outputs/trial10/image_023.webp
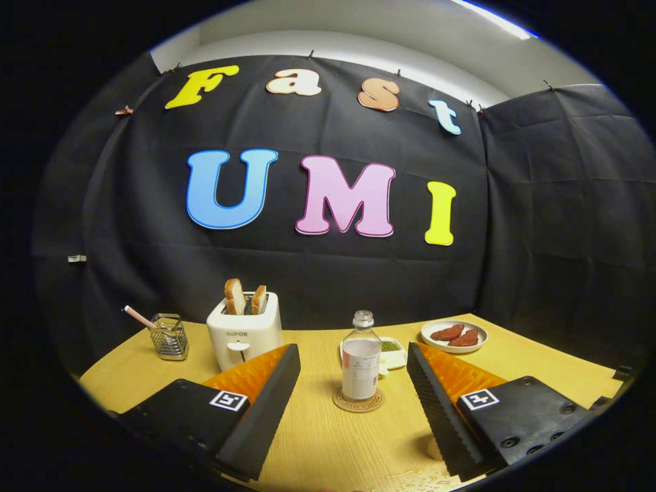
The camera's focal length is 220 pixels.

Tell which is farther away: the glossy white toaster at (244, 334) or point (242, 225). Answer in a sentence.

Point (242, 225) sits farther back.

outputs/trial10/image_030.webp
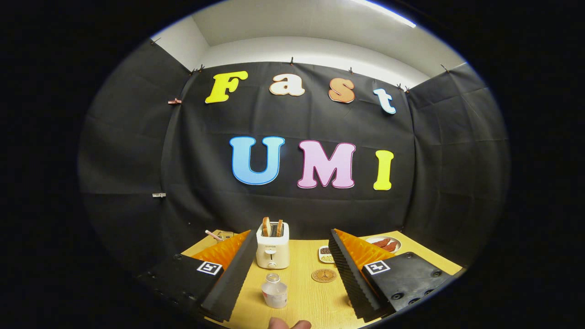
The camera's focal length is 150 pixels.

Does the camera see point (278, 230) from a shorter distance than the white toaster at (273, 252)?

No.

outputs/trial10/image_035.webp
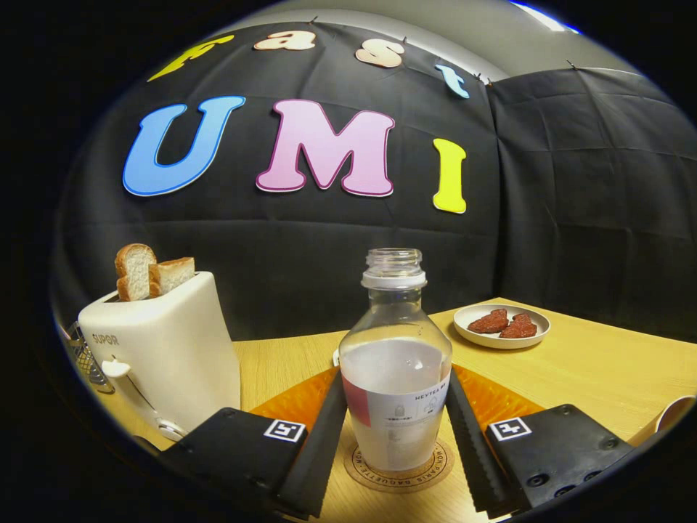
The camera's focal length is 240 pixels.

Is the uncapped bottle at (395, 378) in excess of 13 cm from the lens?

No.

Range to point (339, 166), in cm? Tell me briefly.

About 53 cm.

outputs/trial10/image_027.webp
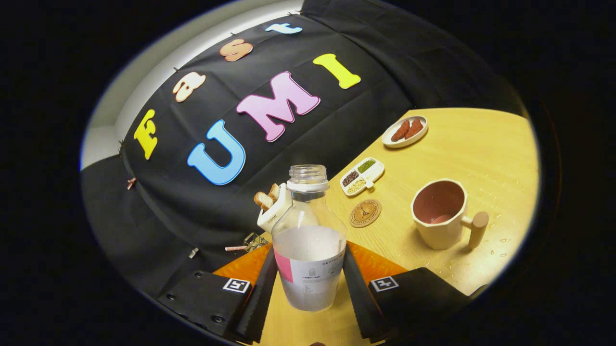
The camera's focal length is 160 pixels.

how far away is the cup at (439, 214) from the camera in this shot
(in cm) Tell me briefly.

Looks like 20 cm.

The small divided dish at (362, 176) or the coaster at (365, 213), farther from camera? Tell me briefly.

Looks like the small divided dish.

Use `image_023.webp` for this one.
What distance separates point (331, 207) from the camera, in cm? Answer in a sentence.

The camera is 72 cm from point (331, 207).

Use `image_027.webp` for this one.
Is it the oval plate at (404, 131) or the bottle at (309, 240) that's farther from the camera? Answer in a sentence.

The more distant is the oval plate.

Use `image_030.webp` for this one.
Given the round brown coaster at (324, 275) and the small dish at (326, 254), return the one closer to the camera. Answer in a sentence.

That's the round brown coaster.

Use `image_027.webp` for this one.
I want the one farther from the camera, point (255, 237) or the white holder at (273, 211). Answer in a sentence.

Point (255, 237) is further away.

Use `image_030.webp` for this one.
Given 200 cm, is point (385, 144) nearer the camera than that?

Yes.

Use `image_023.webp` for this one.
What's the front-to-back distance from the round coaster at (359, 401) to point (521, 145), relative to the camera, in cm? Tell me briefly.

Close to 45 cm.

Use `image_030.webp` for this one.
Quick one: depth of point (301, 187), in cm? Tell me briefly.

Close to 82 cm.

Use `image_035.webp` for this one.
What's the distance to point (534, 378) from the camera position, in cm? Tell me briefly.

About 21 cm.

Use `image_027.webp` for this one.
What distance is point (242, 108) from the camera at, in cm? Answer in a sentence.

It's roughly 64 cm from the lens.

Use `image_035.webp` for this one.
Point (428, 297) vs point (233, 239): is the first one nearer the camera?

No.

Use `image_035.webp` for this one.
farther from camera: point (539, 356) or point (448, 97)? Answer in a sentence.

Point (448, 97) lies farther out.

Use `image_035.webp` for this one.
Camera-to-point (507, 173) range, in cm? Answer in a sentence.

It's about 82 cm away.

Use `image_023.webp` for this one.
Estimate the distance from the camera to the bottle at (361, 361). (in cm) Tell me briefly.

About 28 cm from the camera.

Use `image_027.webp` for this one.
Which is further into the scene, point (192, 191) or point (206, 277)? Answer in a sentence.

It's point (192, 191).

